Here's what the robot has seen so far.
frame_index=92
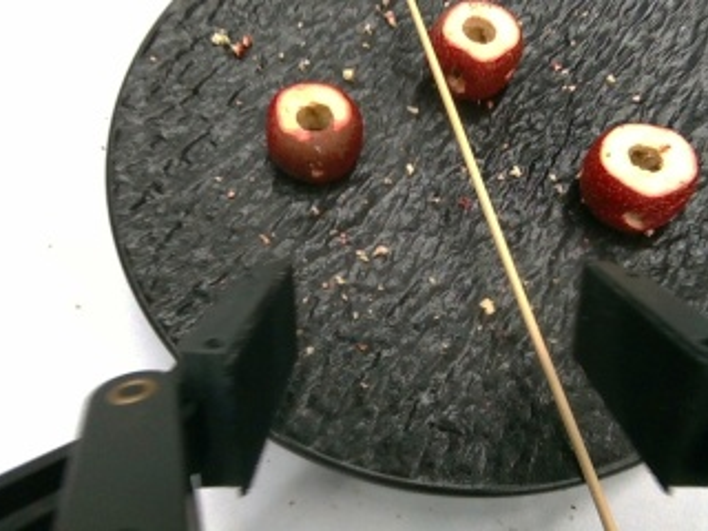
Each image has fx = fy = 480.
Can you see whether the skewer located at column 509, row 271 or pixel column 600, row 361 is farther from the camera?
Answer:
Between the skewer located at column 509, row 271 and pixel column 600, row 361, the greater distance from the camera belongs to the skewer located at column 509, row 271.
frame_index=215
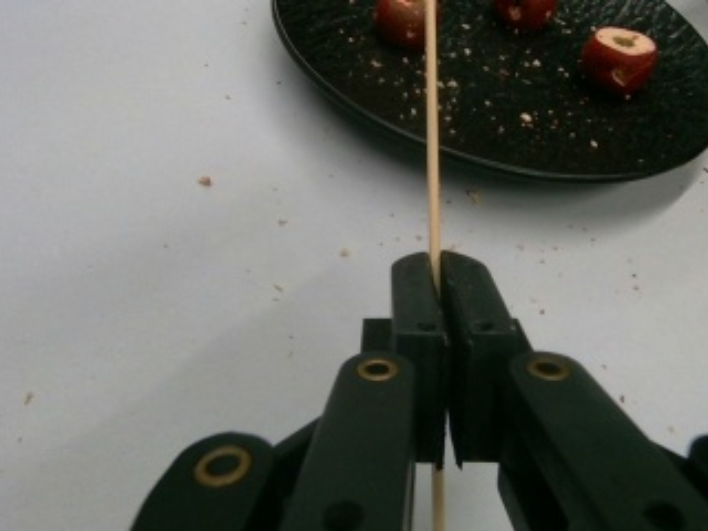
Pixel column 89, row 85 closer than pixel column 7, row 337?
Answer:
no
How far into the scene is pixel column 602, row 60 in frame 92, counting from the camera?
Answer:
Measured from the camera, pixel column 602, row 60 in frame 92 is 6.5 inches away.
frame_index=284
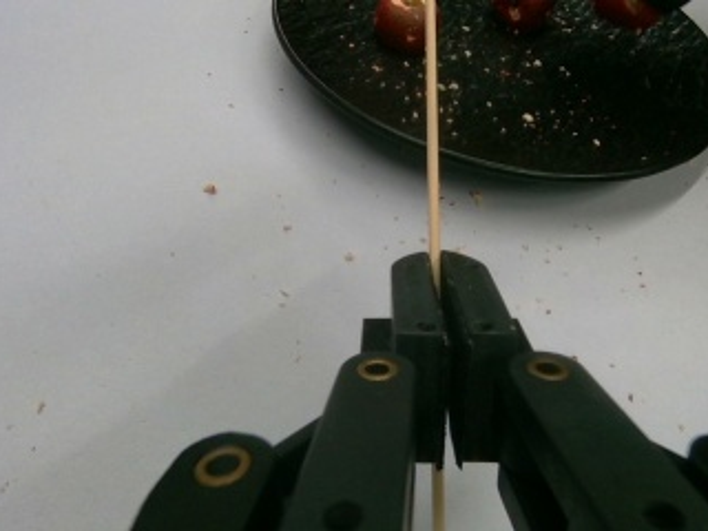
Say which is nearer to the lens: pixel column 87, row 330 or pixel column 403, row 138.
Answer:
Between pixel column 87, row 330 and pixel column 403, row 138, the one closer to the camera is pixel column 87, row 330.
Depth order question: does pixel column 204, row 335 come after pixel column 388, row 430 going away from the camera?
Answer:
yes
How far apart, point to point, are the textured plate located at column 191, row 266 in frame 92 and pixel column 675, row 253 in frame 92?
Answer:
A straight line from the textured plate located at column 191, row 266 in frame 92 to pixel column 675, row 253 in frame 92 would be 5.5 inches long.
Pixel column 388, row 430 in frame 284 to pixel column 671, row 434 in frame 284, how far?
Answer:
The segment joining pixel column 388, row 430 in frame 284 and pixel column 671, row 434 in frame 284 has a length of 4.6 inches.
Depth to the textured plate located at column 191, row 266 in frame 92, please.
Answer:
Seen from the camera, the textured plate located at column 191, row 266 in frame 92 lies at a depth of 5.3 inches.
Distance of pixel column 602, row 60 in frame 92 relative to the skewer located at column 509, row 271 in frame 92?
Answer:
The estimated distance from pixel column 602, row 60 in frame 92 to the skewer located at column 509, row 271 in frame 92 is 3.7 inches.
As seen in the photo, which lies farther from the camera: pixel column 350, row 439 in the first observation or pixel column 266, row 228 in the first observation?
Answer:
Between pixel column 350, row 439 in the first observation and pixel column 266, row 228 in the first observation, the more distant from the lens is pixel column 266, row 228 in the first observation.
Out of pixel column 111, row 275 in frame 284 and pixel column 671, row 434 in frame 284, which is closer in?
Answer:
Of pixel column 111, row 275 in frame 284 and pixel column 671, row 434 in frame 284, nearest the camera position is pixel column 671, row 434 in frame 284.
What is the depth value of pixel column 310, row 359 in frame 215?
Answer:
Pixel column 310, row 359 in frame 215 has a depth from the camera of 5.5 inches.
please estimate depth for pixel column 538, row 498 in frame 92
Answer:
Seen from the camera, pixel column 538, row 498 in frame 92 lies at a depth of 5.0 inches.
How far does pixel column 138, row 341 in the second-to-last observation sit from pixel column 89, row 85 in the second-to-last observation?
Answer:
As the crow flies, pixel column 89, row 85 in the second-to-last observation to pixel column 138, row 341 in the second-to-last observation is 4.7 inches.
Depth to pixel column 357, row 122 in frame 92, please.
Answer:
Along the camera's viewing axis, pixel column 357, row 122 in frame 92 is 5.6 inches out.
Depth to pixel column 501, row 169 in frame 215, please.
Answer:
Pixel column 501, row 169 in frame 215 has a depth from the camera of 6.2 inches.
